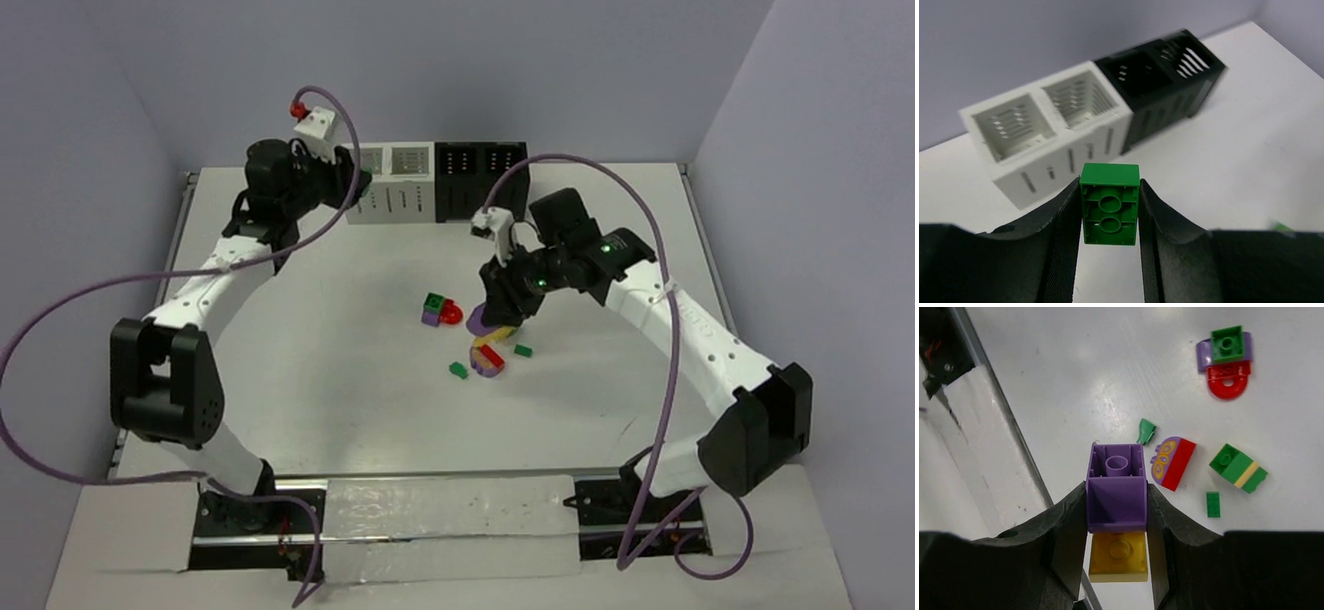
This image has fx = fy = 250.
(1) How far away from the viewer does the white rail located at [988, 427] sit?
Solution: about 0.401 meters
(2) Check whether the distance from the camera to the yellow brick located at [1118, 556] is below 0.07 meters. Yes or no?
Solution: no
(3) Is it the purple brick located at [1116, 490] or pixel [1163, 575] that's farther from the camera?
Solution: the purple brick located at [1116, 490]
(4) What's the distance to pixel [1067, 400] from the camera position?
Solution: about 0.364 meters
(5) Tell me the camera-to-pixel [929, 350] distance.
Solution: about 0.405 meters
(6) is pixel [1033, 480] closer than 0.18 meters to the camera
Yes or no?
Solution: no
